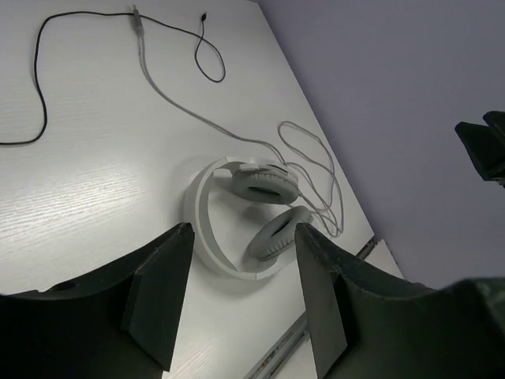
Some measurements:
In the camera's frame, with x forward, y left, z up, what is the (x, y, z) position of the smaller metal-ringed headphones in cm?
(46.4, -0.9, 1.9)

What would the camera-frame (x forward, y left, z up) coordinates of the grey ear cup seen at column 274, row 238 be, in cm, if you shifted the origin to the gripper's fingertips?
(30.2, -3.4, -4.9)

